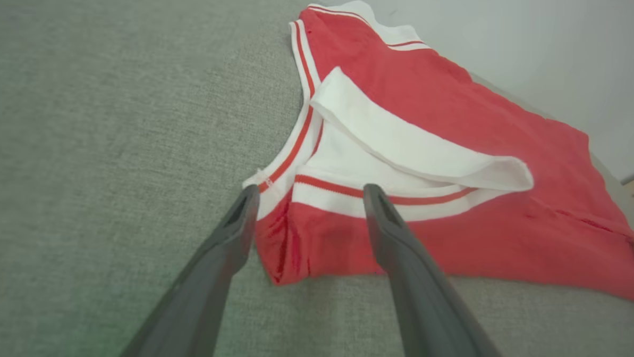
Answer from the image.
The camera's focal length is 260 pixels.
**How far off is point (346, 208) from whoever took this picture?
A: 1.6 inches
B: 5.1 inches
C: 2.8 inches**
B: 5.1 inches

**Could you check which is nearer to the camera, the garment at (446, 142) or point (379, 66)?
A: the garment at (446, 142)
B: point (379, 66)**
A: the garment at (446, 142)

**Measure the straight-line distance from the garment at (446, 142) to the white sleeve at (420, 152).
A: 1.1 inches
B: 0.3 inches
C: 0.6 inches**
A: 1.1 inches

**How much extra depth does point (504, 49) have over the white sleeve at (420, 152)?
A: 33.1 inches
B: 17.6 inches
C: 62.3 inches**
B: 17.6 inches

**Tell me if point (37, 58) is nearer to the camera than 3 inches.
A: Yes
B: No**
B: No

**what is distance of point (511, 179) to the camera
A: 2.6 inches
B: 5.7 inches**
B: 5.7 inches

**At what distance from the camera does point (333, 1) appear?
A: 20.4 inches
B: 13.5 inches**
A: 20.4 inches

